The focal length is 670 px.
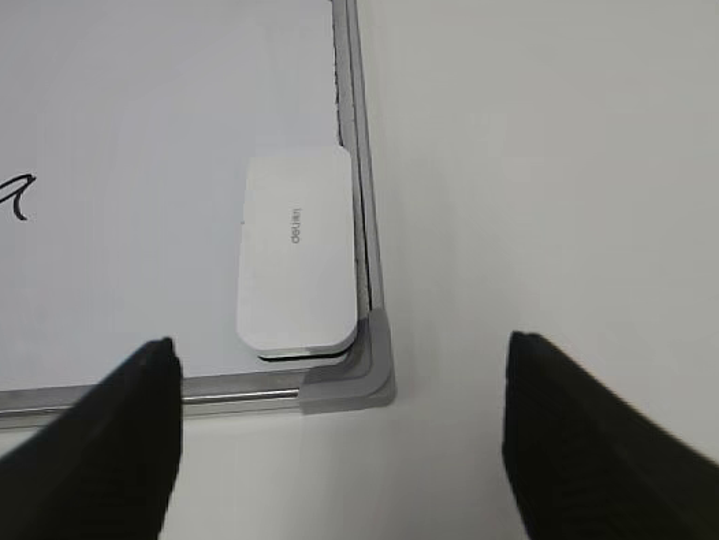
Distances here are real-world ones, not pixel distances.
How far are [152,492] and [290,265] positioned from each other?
0.811 feet

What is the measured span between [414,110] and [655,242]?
6.62 inches

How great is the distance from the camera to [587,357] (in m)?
0.35

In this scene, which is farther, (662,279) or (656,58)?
(656,58)

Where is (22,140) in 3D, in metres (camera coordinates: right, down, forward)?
(-0.224, -0.087, 0.442)

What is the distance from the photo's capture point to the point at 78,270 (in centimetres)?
38.6

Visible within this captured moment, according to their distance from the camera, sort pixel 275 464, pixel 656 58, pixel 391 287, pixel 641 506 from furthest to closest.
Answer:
pixel 656 58, pixel 391 287, pixel 275 464, pixel 641 506

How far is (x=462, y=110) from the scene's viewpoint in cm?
43.8

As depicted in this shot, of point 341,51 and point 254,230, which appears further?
point 341,51

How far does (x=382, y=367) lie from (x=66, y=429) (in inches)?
10.03

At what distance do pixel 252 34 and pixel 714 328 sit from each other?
0.35 metres

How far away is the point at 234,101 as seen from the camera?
44.9 centimetres

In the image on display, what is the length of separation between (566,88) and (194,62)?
0.26 metres

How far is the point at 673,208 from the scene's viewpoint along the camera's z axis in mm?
389

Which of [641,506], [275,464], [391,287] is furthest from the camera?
[391,287]

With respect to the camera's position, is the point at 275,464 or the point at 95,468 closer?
the point at 95,468

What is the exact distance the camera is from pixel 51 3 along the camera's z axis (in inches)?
20.35

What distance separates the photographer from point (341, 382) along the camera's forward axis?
0.33m

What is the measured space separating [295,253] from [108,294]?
0.367 feet

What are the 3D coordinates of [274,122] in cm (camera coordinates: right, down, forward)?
(-5.6, -9.6, 43.3)

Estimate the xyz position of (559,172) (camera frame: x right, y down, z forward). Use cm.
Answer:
(12.1, -5.9, 40.6)

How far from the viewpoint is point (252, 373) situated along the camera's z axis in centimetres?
34.0

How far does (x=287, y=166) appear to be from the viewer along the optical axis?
39.2 centimetres
